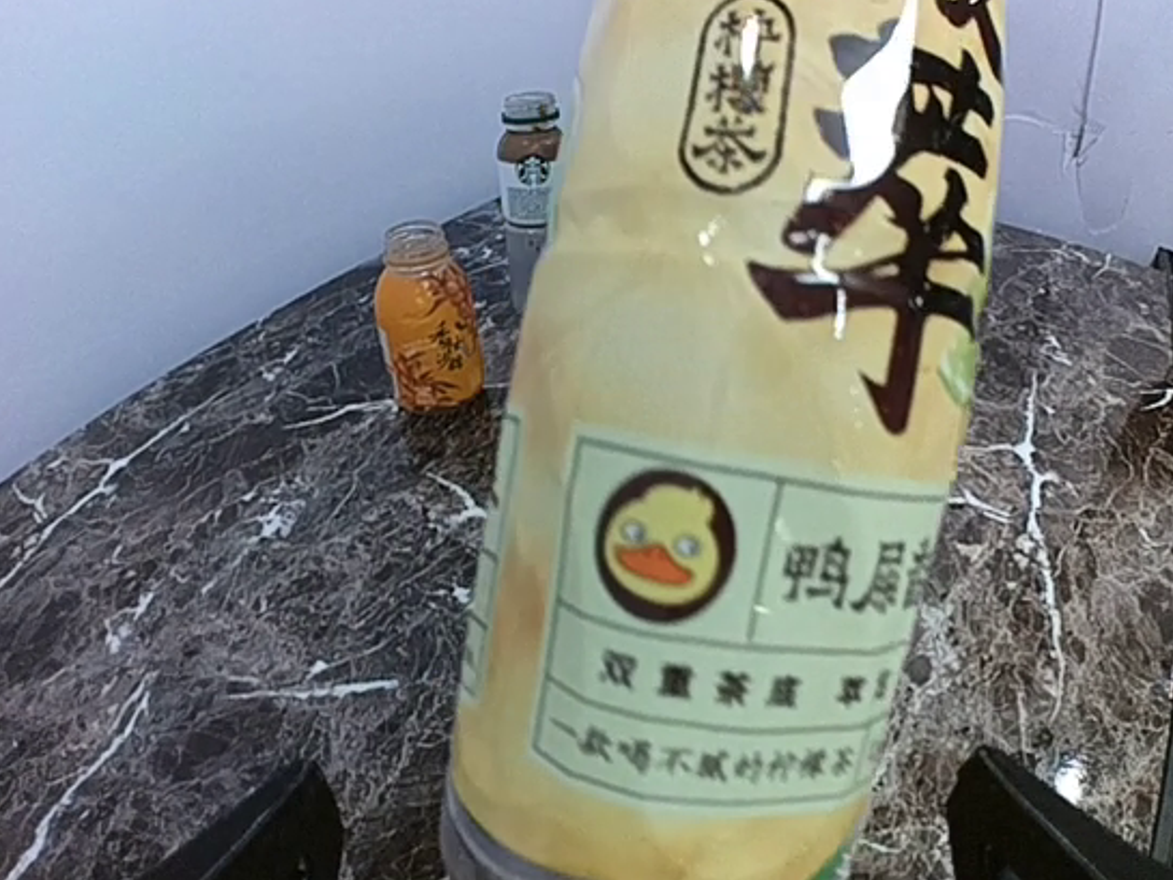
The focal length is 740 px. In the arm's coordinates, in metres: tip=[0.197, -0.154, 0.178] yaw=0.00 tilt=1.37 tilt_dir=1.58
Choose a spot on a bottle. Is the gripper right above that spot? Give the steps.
Bottle: at (425, 313)
Where the gripper would land: (647, 804)
Error right in the picture ≈ -0.127 m
Error up in the picture ≈ 0.333 m
Picture right, in the arm's axes = (cos(yaw), sin(yaw)) = (cos(0.00), sin(0.00)) = (1.000, 0.000)
Picture up, in the arm's axes = (-sin(yaw), cos(yaw)) = (0.000, 1.000)
Move = error right × picture right + error up × picture up = -0.127 × (1.000, 0.000) + 0.333 × (0.000, 1.000) = (-0.127, 0.333) m
New position = tip + move = (0.197, -0.154) + (-0.127, 0.333) = (0.070, 0.179) m
Length of the move = √((-0.127)² + 0.333²) = 0.356 m
Lined up (within 0.02 m)? 0.356 ≥ 0.02, so no
